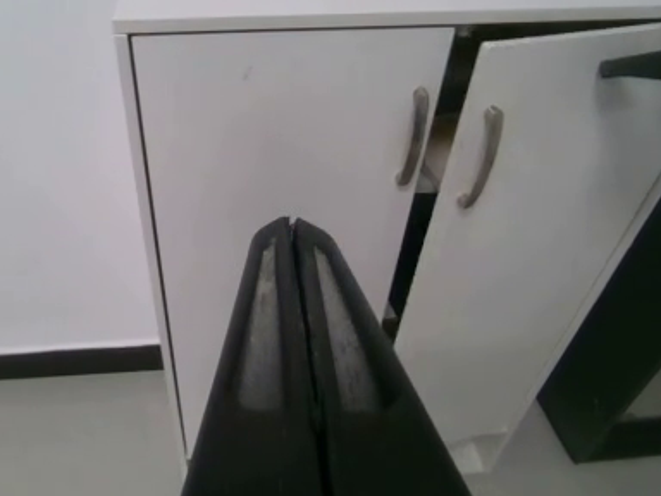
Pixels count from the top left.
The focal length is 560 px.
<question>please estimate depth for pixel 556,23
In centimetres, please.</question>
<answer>Somewhere near 54.5 cm.</answer>
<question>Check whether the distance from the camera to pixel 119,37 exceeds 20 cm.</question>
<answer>Yes</answer>
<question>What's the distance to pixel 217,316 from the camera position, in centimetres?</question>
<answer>Close to 67.7 cm.</answer>
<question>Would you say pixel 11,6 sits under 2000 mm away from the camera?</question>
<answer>Yes</answer>
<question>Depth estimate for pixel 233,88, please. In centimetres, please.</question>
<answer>It's 49.0 cm away.</answer>
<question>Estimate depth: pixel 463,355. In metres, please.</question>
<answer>The camera is 0.852 m from pixel 463,355.</answer>
